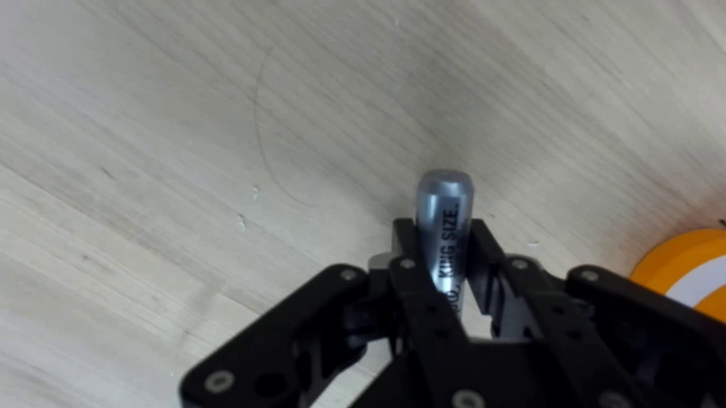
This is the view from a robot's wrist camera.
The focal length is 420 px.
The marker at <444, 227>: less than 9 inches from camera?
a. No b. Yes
b.

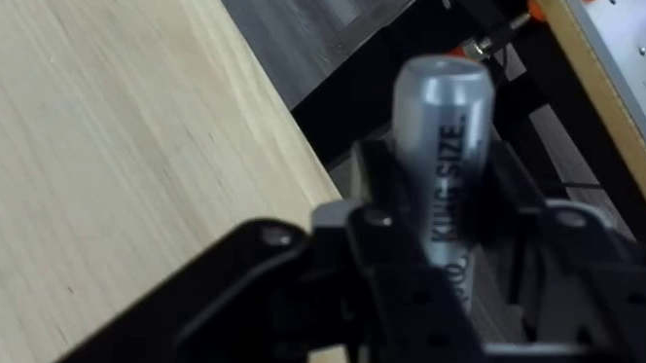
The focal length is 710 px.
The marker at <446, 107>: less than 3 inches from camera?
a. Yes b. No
b.

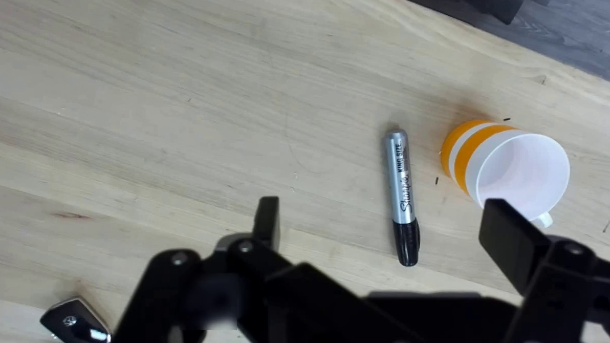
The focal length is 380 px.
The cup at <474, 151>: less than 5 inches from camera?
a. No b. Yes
a.

